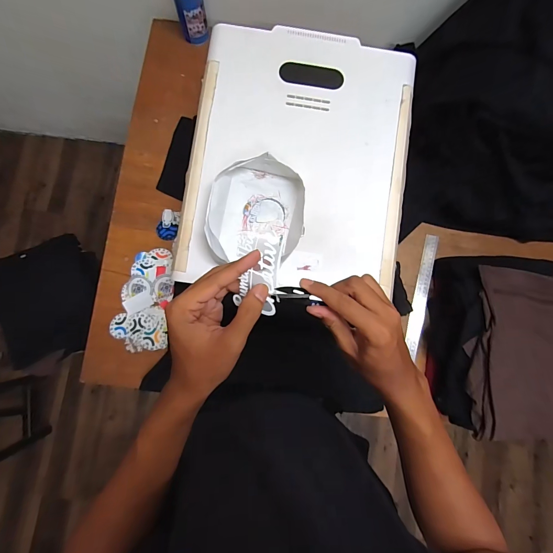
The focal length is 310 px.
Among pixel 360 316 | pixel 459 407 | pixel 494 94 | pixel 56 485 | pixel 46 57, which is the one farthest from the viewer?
pixel 46 57

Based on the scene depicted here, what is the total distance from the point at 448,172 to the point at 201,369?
0.633m

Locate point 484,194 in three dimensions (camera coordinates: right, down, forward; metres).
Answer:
(0.428, -0.168, 0.630)

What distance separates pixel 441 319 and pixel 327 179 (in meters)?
0.389

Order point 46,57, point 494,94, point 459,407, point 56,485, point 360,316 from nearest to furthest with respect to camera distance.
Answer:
point 360,316 < point 494,94 < point 459,407 < point 56,485 < point 46,57

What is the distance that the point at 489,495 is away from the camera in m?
1.432

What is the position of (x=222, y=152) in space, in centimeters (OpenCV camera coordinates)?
(-10.0, -22.9, 56.5)

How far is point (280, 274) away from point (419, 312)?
0.371 m

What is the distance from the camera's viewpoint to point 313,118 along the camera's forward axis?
1.889 ft

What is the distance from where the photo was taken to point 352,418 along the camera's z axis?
755mm

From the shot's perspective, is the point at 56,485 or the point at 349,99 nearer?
the point at 349,99

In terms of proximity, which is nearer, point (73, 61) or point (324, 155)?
point (324, 155)

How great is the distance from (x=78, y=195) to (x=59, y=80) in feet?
1.952

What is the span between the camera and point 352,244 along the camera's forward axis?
0.557 metres

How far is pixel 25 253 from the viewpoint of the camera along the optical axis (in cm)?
91.2

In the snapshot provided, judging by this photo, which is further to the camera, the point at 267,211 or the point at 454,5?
the point at 454,5

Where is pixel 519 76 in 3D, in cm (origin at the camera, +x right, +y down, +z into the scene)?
(38.1, -31.4, 48.0)

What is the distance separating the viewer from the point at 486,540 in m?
0.330

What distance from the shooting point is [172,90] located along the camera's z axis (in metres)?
0.757

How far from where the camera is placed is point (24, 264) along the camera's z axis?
35.79 inches

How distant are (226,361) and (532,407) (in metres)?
0.679

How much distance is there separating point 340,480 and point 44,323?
36.99 inches

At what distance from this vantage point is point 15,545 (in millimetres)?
1280
